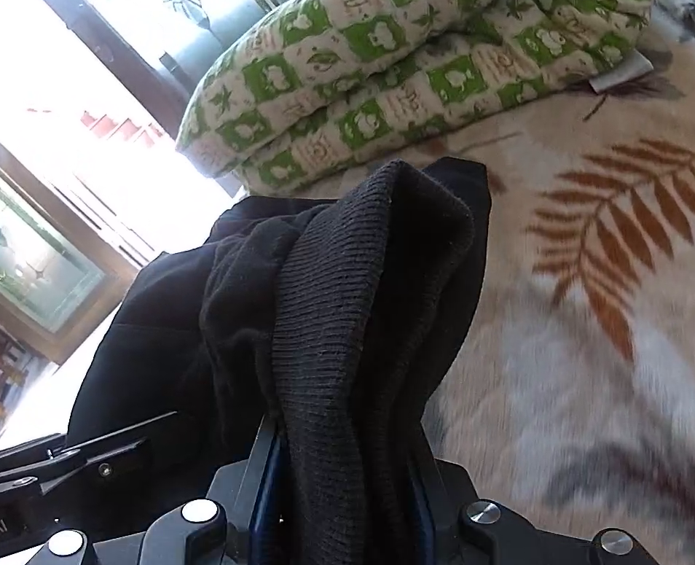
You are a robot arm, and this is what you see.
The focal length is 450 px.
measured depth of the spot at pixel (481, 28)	32.7 cm
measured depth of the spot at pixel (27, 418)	191.4 cm
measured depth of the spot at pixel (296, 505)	8.9 cm
